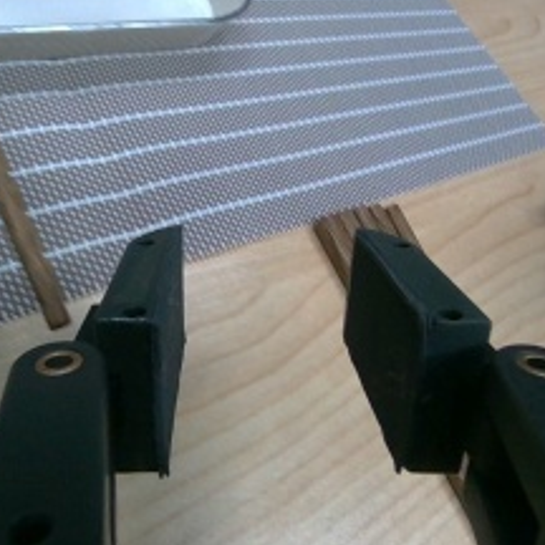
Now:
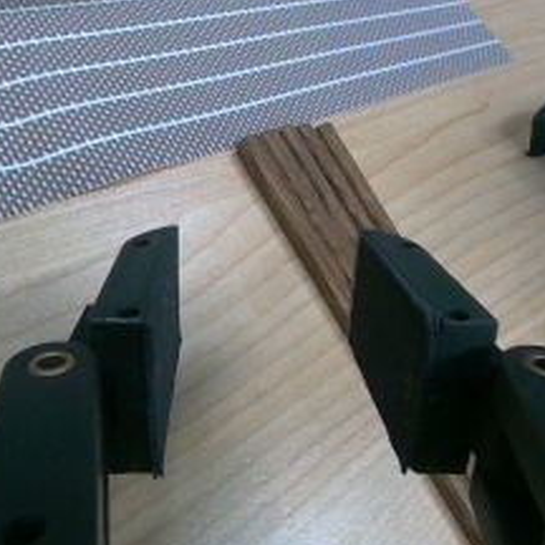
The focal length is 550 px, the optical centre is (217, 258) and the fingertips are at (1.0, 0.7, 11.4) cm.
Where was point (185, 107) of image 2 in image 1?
[268, 183]
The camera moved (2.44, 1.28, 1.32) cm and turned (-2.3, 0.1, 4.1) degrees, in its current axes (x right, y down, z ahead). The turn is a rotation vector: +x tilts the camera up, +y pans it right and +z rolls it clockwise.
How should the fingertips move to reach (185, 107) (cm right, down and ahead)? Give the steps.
Same point in image 1: (268, 183)
Lens distortion: small
With the camera's turn undone = (268, 183) rotated by (2.3, -0.1, -4.1) degrees = (261, 157)
Disparity in x = 261 − 185 = 76 px
Pixels from centre = 261 − 217 = 44 px
Depth = (focal length × move right − pixels from centre × move ahead) / disparity = (550 × 2.44 − 44 × 1.32) / 76 = (1342 − 58.08) / 76 = 1283.92 / 76 = 16.9 cm
Right of the camera = (x − centre x) × depth / focal length = (185 − 217) × 16.9 / 550 = -1.0 cm
Down from the camera = (y − centre y) × depth / focal length = (107 − 258) × 16.9 / 550 = -4.6 cm
Offset = (right, down, depth) − fingertips = (-1.0, -4.6, 16.9) − (1.0, 0.7, 11.4) = (-2.0, -5.3, 5.5) cm
Between the fingers? no
